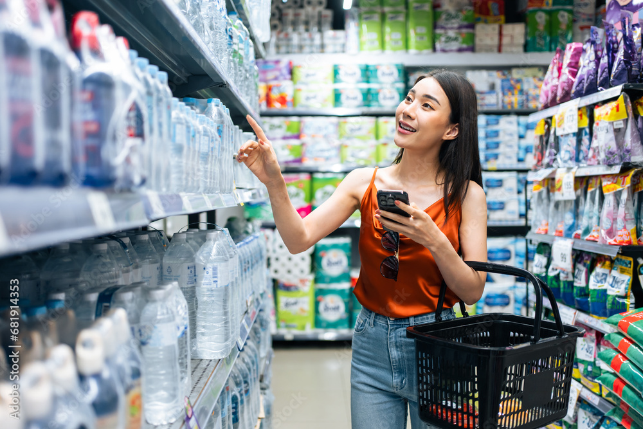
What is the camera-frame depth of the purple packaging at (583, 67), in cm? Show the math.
Edge pixels: (583, 44), (577, 97)
Physical size across the line of sight ≈ 30.0 cm
Size in the image = √((583 - 577)² + (97 - 44)²) = 53 px
Focal length ≈ 450 px
Depth = focal length × physical size / size in the image = 450 × 30.0 / 53 = 254.7 cm
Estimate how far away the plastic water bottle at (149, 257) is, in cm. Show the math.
Edge pixels: (141, 233), (155, 286)
Physical size across the line of sight ≈ 16.1 cm
Size in the image = √((155 - 141)² + (286 - 233)²) = 55 px
Depth = focal length × physical size / size in the image = 450 × 16.1 / 55 = 131.7 cm
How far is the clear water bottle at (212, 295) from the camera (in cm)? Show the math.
Edge pixels: (214, 230), (216, 358)
Physical size across the line of sight ≈ 39.7 cm
Size in the image = √((216 - 214)² + (358 - 230)²) = 128 px
Depth = focal length × physical size / size in the image = 450 × 39.7 / 128 = 139.6 cm
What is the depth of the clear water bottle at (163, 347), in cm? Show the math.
Edge pixels: (157, 287), (164, 424)
Physical size across the line of sight ≈ 28.7 cm
Size in the image = √((164 - 157)² + (424 - 287)²) = 137 px
Depth = focal length × physical size / size in the image = 450 × 28.7 / 137 = 94.3 cm
